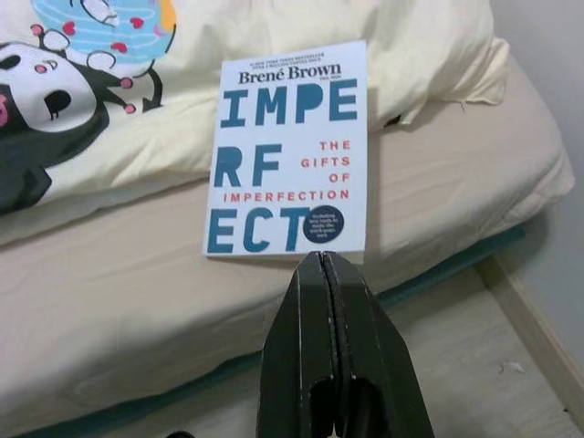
For this image, determine the depth of pixel 453,297. Tell me briefly.
75.7 cm from the camera.
What's the range from the camera to pixel 507,381? Tell me briefly.
68.2 cm.
Find the depth of pixel 265,115. Tell me briefly.
Estimated at 33.3 cm.
